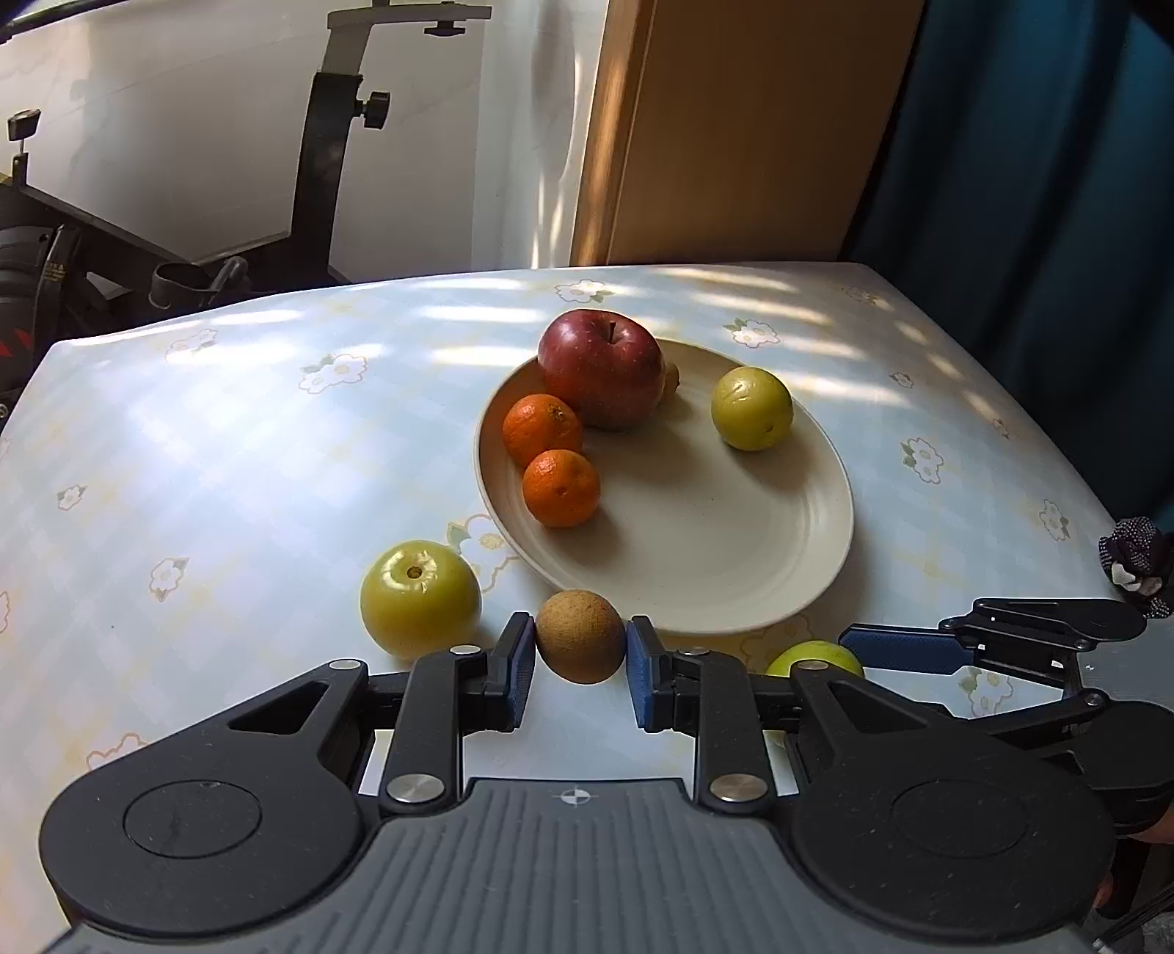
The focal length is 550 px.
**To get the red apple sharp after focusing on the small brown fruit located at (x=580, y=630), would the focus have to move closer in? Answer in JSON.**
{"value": "no"}

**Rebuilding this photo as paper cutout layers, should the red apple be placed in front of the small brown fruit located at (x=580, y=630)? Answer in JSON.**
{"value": "no"}

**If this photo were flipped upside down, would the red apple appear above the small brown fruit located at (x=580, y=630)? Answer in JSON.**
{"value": "no"}

